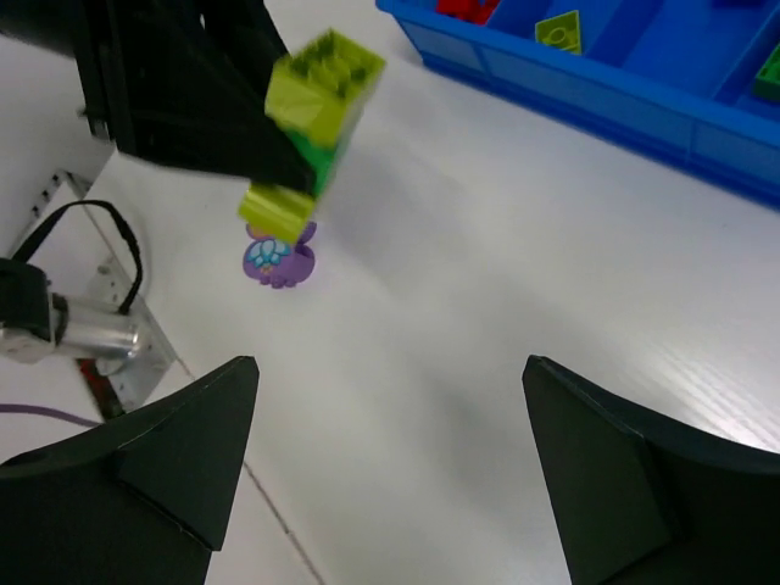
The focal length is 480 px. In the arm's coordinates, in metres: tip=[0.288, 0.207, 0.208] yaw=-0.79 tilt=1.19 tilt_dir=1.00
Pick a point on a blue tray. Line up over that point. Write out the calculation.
Blue tray: pixel (684, 42)
Spot straight below the gripper: (540, 404)
Error right in the image ≈ 0.125 m
Error up in the image ≈ 0.244 m
Image right, in the arm's axes = (cos(yaw), sin(yaw)) = (cos(-0.79), sin(-0.79)) = (0.704, -0.710)
Image up, in the arm's axes = (-sin(yaw), cos(yaw)) = (0.710, 0.704)
Move = error right × image right + error up × image up = 0.125 × (0.704, -0.710) + 0.244 × (0.710, 0.704) = (0.261, 0.083) m
Target = tip + move = (0.288, 0.207) + (0.261, 0.083) = (0.549, 0.290) m
Length of the move = √(0.261² + 0.083²) = 0.274 m
Lined up to begin with (within 0.02 m)? 0.274 ≥ 0.02, so no
